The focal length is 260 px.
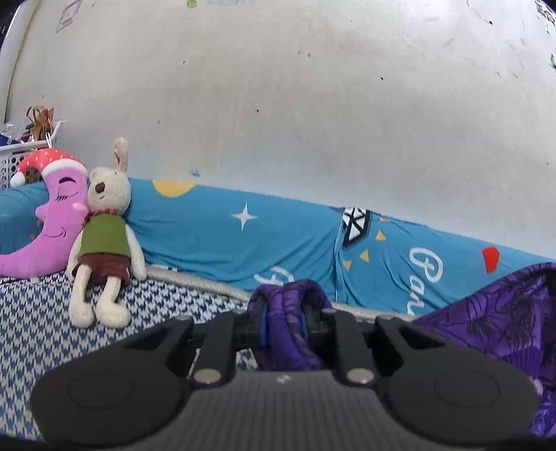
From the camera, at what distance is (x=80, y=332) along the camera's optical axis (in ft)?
0.920

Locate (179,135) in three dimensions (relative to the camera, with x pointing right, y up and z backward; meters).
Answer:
(-0.254, 0.250, -0.553)

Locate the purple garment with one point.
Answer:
(500, 322)

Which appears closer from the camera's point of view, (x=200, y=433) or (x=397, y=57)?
(x=200, y=433)

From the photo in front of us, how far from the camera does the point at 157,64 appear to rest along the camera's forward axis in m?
0.501

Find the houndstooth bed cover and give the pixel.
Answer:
(41,329)

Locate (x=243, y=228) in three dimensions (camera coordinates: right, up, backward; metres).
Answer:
(-0.075, 0.018, -0.475)

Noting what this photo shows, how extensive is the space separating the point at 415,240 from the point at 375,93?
0.316 metres

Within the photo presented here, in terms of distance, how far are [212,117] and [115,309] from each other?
17.66 inches

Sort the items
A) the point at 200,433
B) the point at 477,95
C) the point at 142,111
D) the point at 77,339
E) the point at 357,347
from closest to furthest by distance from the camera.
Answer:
the point at 200,433 < the point at 357,347 < the point at 77,339 < the point at 477,95 < the point at 142,111

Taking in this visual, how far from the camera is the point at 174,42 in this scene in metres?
0.478

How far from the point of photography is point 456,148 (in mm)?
461

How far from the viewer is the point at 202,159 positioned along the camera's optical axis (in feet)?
1.847

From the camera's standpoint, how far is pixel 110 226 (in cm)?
40.9

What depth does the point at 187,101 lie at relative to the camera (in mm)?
526

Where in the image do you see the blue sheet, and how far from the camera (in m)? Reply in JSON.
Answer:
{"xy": [243, 243], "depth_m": 0.475}

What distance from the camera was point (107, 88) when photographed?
535 mm

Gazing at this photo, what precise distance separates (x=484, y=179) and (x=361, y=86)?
359mm

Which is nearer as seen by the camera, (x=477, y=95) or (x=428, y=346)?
(x=428, y=346)

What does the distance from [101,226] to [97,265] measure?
0.274 ft
